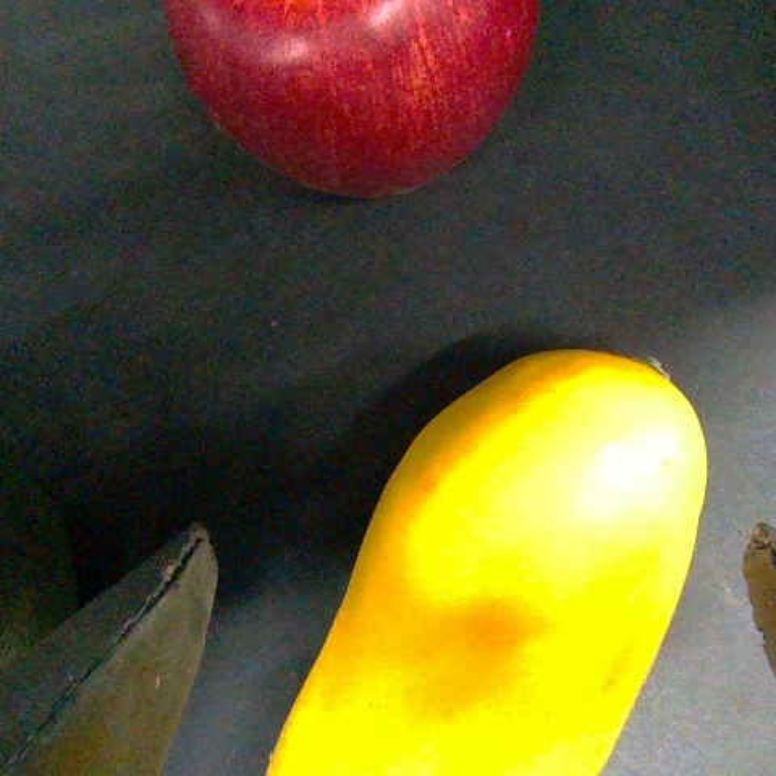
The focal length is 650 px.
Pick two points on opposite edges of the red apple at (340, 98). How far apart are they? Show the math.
Real size ≈ 7.0 cm
Endpoints: (198, 98), (511, 98)
Apparent size = 511 − 198 = 313 px
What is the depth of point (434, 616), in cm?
10.9
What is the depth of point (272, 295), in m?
0.170
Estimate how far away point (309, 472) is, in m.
0.161
